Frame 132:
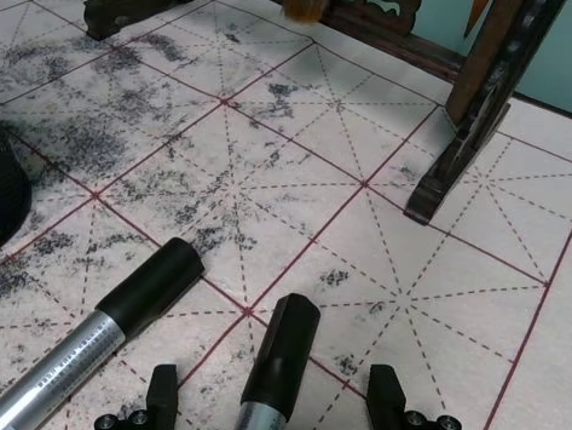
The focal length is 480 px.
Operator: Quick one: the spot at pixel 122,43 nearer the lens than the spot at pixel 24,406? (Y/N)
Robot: N
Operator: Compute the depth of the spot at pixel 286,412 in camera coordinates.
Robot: roughly 17 centimetres
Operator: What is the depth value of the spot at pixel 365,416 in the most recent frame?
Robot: roughly 18 centimetres
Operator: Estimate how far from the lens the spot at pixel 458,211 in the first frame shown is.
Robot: roughly 26 centimetres
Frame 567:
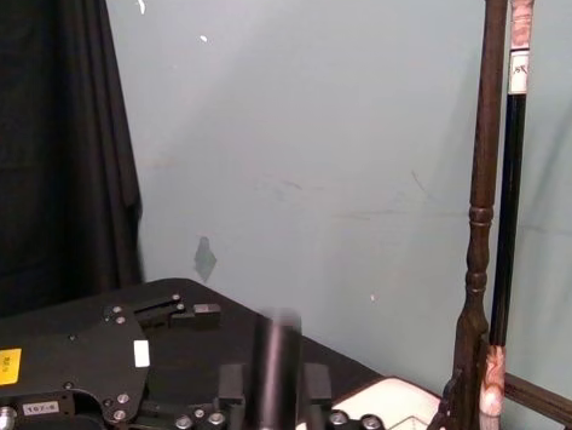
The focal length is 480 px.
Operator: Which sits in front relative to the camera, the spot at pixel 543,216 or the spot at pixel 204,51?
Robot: the spot at pixel 543,216
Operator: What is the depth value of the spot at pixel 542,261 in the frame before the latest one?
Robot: roughly 24 centimetres
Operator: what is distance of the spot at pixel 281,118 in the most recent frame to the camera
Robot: roughly 57 centimetres
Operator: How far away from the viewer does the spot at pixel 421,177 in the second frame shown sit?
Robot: roughly 44 centimetres
